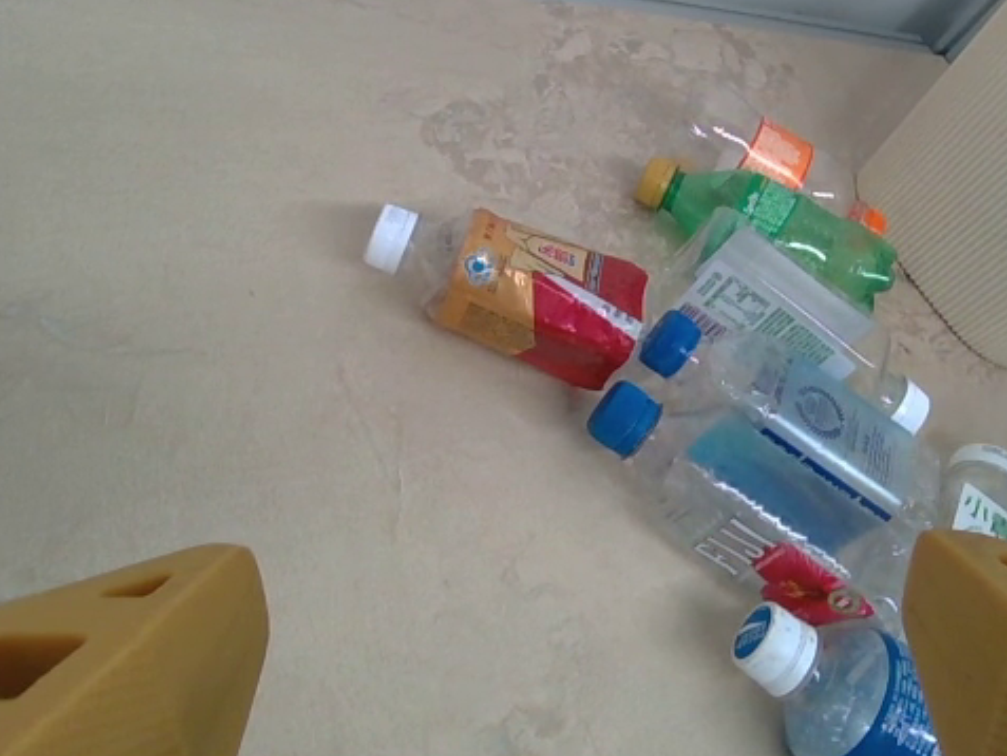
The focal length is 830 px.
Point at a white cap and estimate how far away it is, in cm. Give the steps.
Location: (773, 645)
Edge pixels: (754, 681), (796, 617)
Apparent size = √((796 - 754)² + (681 - 617)²) = 77 px
Real size ≈ 3.0 cm
Depth = focal length · real size / apparent size = 830 · 3.0 / 77 = 32.3 cm
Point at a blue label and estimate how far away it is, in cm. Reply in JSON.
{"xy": [900, 750], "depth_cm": 30.7}
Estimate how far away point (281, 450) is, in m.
0.331
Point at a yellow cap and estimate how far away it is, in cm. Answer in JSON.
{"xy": [659, 169], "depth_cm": 50.3}
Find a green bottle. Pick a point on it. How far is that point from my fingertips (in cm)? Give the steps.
Where the fingertips would meet: pixel (576, 571), depth ≈ 9.4 cm
Green bottle: pixel (843, 254), depth ≈ 48.7 cm
Ahead = object depth - fingertip depth = 48.7 - 9.4 = 39.3 cm
Right of the fingertips ≈ 16.1 cm
Down from the fingertips ≈ -4.4 cm
Straight-line distance = √(ahead² + right² + down²) = √(39.3² + 16.1² + (-4.4)²) = 42.7 cm
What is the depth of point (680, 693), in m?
0.343
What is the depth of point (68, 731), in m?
0.061
